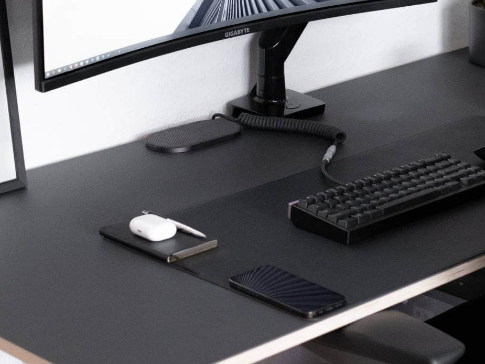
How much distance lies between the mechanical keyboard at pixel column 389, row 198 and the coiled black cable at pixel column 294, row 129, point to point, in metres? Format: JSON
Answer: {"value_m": 0.39}
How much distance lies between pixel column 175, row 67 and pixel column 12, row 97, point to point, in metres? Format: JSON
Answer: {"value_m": 0.35}
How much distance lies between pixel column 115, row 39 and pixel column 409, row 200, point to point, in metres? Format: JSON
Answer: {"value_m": 0.52}
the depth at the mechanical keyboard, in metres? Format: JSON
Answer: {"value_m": 2.50}
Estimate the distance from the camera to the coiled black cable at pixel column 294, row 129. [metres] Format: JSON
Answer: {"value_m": 2.85}
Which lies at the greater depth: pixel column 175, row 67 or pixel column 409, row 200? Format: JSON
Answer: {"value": "pixel column 175, row 67"}
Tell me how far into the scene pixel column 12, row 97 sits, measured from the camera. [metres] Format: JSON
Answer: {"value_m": 2.64}
